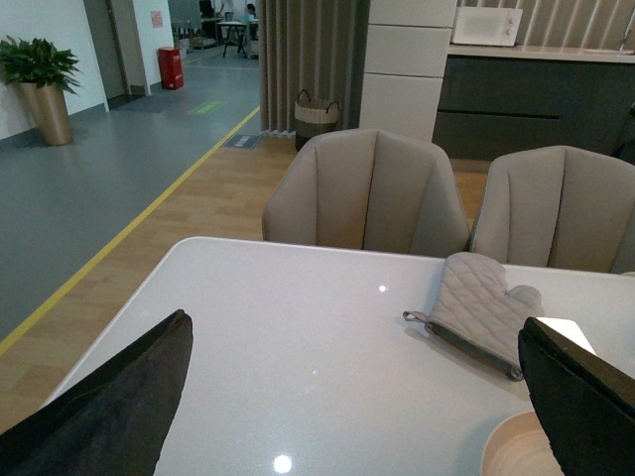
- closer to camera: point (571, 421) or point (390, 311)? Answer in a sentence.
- Between point (571, 421) and point (390, 311), the one closer to the camera is point (571, 421).
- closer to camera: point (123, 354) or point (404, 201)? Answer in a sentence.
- Between point (123, 354) and point (404, 201), the one closer to the camera is point (123, 354).
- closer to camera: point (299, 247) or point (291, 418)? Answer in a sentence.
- Between point (299, 247) and point (291, 418), the one closer to the camera is point (291, 418).
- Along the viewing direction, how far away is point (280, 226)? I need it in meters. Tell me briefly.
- The picture puts point (280, 226) at a depth of 0.884m.
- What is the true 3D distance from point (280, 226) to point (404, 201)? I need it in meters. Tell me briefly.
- The Euclidean distance from point (280, 226) to point (404, 201) measures 0.285m.
